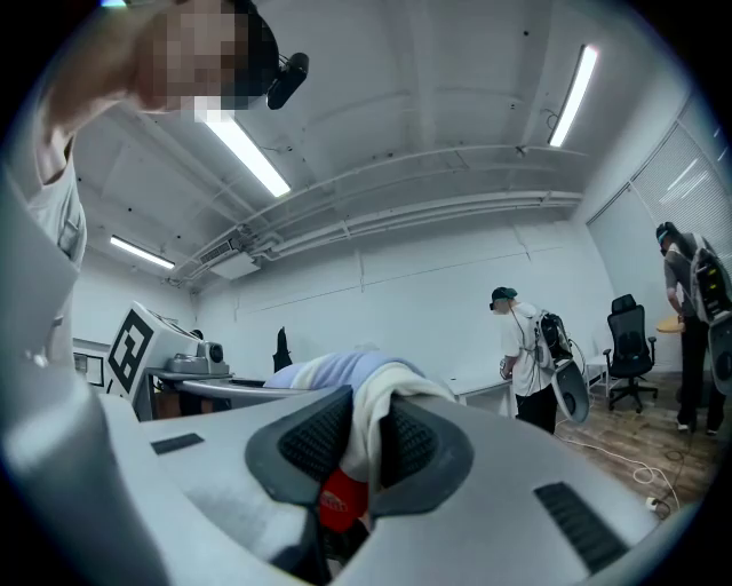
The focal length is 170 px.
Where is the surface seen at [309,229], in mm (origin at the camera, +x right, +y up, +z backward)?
(-870, 999, -2431)

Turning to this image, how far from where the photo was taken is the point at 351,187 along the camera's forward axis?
89.90 inches

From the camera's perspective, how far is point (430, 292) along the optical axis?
204.8 centimetres

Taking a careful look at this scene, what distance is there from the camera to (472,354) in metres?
1.742

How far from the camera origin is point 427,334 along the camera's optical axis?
1.929 metres

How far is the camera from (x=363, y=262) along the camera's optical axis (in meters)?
2.369

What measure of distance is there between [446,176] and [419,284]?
1.845 metres

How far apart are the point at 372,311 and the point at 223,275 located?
268.9 cm

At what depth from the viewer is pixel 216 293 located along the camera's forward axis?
118.70 inches

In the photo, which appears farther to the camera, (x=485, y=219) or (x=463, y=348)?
(x=485, y=219)

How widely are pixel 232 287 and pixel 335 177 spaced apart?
291.8 cm

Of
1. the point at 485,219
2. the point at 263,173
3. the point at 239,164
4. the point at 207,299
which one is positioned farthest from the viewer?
the point at 207,299

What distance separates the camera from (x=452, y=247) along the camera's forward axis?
83.99 inches

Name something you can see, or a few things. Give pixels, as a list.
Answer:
- red tag (340, 500)

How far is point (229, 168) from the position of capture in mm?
1502

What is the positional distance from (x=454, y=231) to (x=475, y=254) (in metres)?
0.435

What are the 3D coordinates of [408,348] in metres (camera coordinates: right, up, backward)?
(0.486, -0.615, -1.938)

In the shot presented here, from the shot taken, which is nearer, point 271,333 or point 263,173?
point 263,173
